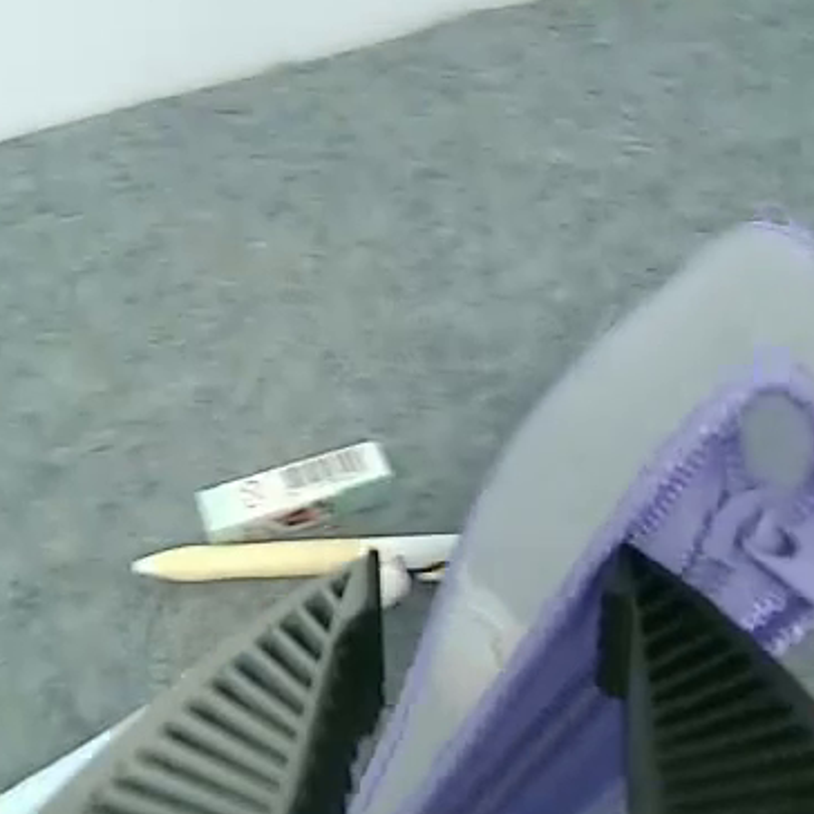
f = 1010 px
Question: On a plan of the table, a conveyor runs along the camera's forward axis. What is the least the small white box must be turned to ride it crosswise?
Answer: 19°

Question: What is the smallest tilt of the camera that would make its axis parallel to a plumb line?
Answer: 37°

